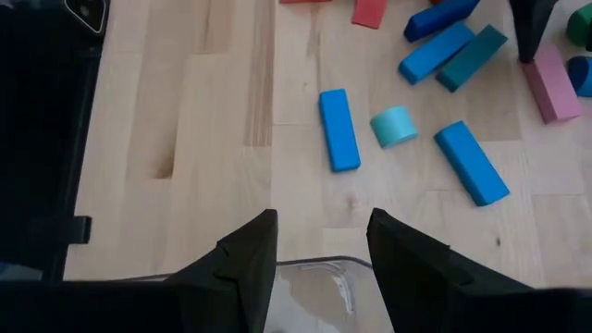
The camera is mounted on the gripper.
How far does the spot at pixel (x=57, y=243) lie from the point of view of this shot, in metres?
about 0.270m
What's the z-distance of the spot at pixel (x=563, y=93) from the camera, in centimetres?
about 27.5cm
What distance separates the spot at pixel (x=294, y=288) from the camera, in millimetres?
about 258mm
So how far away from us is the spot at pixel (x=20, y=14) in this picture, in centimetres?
about 33.0cm
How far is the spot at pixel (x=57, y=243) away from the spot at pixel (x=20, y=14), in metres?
about 0.261m
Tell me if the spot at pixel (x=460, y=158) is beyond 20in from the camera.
no
